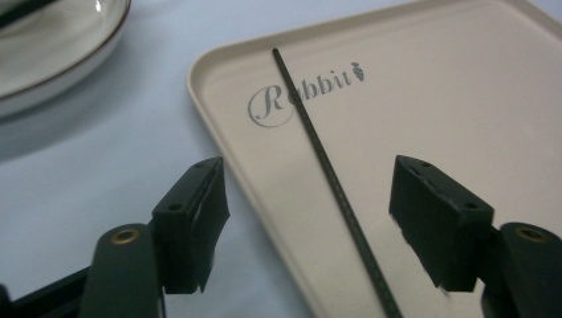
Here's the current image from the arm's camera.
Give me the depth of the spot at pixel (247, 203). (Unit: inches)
6.0 in.
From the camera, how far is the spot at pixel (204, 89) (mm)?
184 mm.
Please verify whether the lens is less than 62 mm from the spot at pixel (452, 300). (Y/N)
N.
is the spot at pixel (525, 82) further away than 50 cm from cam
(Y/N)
N.
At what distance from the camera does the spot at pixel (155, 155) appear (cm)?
15.8 cm.
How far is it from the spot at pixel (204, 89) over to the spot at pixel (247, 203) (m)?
0.081 m.
